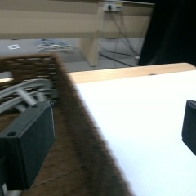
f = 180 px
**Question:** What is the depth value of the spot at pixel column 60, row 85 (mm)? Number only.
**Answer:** 343

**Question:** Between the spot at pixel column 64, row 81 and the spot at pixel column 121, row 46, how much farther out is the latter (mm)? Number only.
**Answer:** 1987

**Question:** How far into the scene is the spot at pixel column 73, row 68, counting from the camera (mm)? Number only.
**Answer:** 1867

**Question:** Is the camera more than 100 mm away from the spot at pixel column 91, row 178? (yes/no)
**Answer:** Yes

